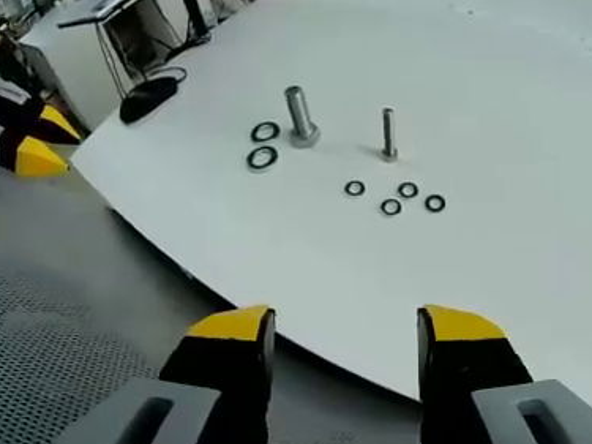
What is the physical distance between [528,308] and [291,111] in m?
0.283

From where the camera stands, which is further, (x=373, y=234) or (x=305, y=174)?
(x=305, y=174)

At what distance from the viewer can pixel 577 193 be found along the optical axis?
9.26 inches

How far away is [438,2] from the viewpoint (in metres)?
0.480

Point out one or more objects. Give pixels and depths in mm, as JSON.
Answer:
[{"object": "white bench", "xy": [564, 87], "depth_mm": 304}, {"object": "thick threaded stud", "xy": [300, 117], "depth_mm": 324}, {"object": "thinner stud", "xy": [387, 133], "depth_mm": 290}]

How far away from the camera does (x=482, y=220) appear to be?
0.837 ft

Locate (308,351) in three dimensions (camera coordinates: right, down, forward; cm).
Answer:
(0.7, 9.9, 23.9)

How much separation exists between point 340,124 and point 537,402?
1.122 ft

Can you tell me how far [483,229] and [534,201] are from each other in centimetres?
6.3

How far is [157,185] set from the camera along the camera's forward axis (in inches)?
14.70

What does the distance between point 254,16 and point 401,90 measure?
41.3cm

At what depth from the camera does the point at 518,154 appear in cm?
27.7

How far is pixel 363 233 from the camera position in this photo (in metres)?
0.280

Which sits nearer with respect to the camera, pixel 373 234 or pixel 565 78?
pixel 373 234

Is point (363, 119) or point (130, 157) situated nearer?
point (363, 119)

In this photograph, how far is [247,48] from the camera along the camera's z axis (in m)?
0.510

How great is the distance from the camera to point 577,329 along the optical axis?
18.1 centimetres

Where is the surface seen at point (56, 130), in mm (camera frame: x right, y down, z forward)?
(-223, -70, 236)
